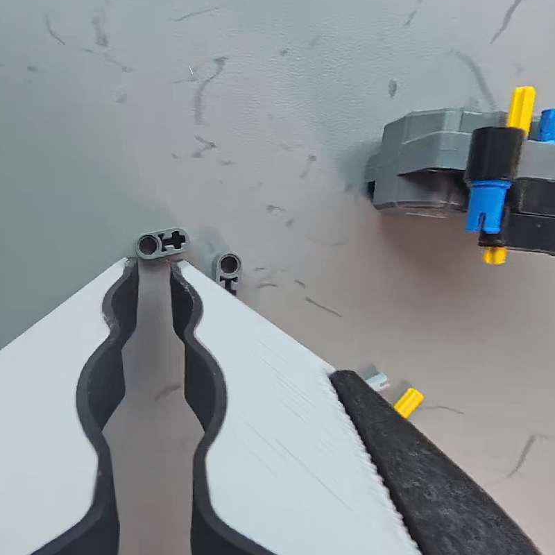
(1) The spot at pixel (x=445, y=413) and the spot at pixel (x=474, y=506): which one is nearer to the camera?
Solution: spot at pixel (x=474, y=506)
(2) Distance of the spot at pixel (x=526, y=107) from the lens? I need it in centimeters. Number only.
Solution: 14.3
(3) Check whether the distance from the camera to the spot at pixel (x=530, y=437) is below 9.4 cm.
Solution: No
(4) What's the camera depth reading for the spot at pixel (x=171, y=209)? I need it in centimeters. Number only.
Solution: 16.0
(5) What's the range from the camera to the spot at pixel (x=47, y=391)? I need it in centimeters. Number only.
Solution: 8.4
